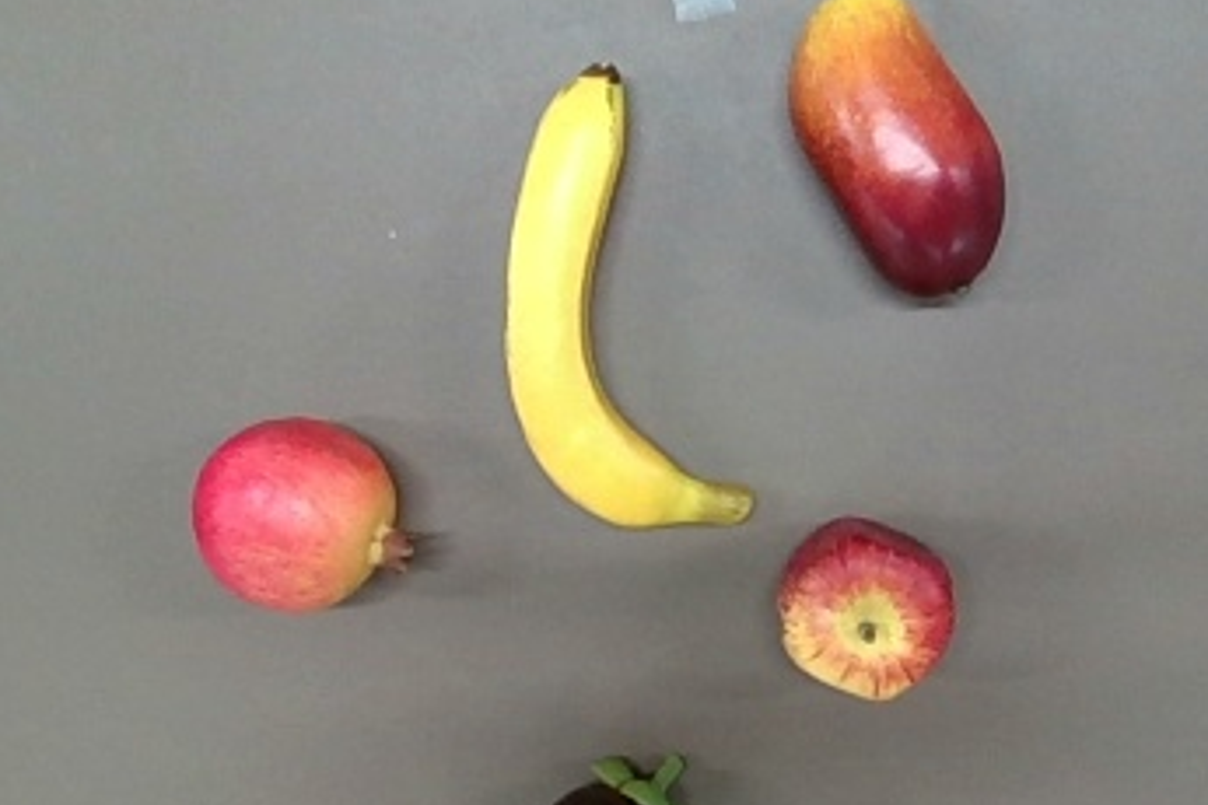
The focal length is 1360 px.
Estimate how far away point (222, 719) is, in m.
0.599
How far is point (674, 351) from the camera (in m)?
0.563
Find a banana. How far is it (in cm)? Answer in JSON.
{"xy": [589, 449], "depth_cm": 53.7}
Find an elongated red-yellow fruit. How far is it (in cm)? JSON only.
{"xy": [898, 145], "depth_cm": 49.0}
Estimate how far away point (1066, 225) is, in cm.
54.7
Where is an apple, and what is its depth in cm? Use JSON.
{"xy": [870, 607], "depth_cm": 51.5}
